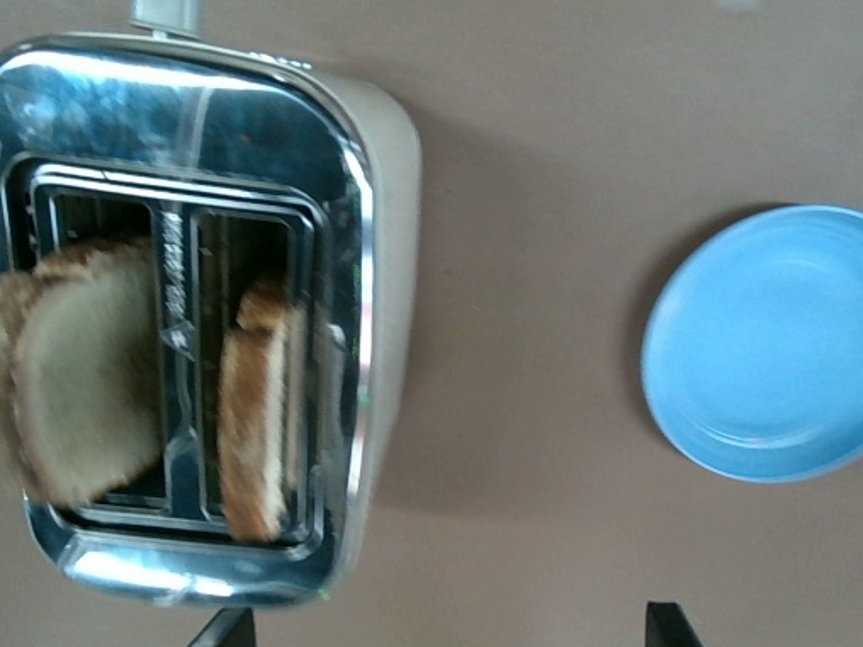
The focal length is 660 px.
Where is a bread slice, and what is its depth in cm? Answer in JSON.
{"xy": [255, 345], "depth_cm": 24.0}
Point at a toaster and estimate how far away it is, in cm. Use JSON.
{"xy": [243, 158], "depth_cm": 23.5}
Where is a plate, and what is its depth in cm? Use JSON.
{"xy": [794, 335], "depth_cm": 45.4}
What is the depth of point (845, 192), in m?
0.424
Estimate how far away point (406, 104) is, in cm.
40.0
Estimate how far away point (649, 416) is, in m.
0.483
